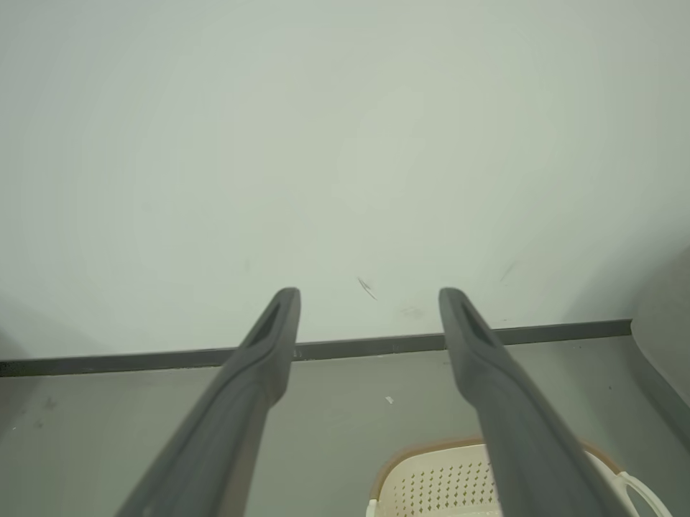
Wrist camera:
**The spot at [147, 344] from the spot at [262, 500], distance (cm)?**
~37.8 cm

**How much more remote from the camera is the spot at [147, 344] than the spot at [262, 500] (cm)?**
~20.3 cm

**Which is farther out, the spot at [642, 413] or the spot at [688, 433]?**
the spot at [642, 413]

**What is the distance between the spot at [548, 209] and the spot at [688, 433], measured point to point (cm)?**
~41.1 cm

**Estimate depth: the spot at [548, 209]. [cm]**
~53.5 cm

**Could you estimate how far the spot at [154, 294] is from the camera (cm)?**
~63.4 cm

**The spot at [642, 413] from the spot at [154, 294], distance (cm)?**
~88.1 cm

